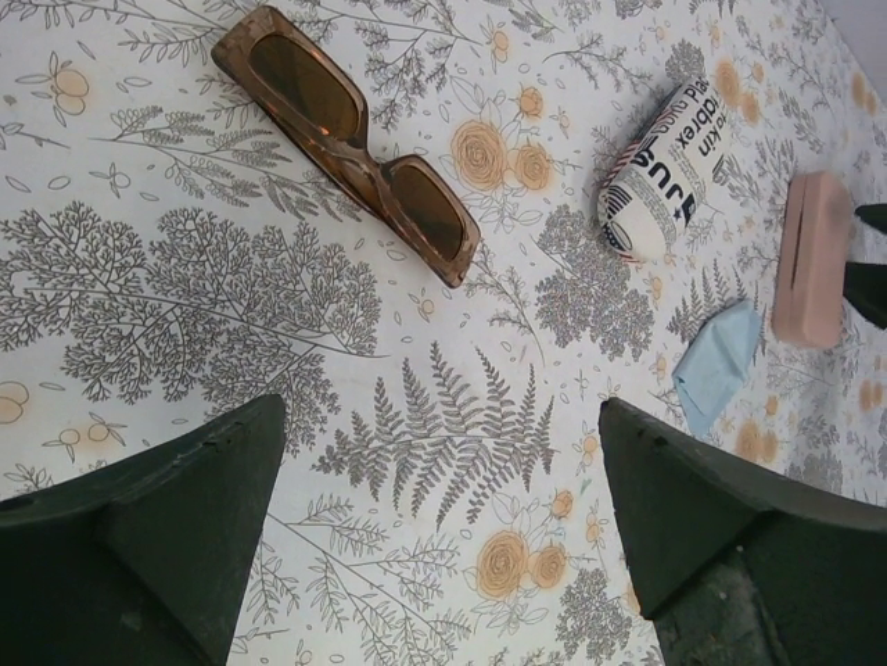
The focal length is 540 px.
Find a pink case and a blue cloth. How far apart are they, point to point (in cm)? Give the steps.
Pink case: at (808, 311), depth ≈ 48.6 cm
Blue cloth: at (710, 373), depth ≈ 44.0 cm
Offset in the image plane ≈ 12.5 cm
Depth offset = 48.6 - 44.0 = 4.6 cm
Total distance = sqrt(offset in the image plane^2 + depth offset^2) = sqrt(12.5^2 + 4.6^2) = 13.3 cm
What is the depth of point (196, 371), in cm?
22.3
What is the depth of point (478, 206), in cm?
30.5
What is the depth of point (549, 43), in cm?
33.6
